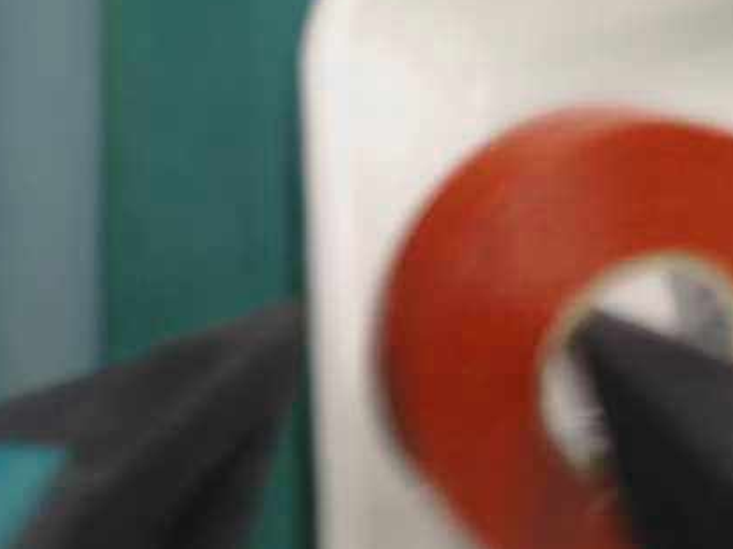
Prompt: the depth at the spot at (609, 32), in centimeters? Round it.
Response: 23 centimeters

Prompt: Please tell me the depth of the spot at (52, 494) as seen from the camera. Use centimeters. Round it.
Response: 9 centimeters

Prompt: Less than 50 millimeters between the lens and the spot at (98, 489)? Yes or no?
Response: no

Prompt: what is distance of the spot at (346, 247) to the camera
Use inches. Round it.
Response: 9 inches

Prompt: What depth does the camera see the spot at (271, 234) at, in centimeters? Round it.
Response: 27 centimeters

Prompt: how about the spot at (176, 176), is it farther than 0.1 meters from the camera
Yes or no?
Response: yes

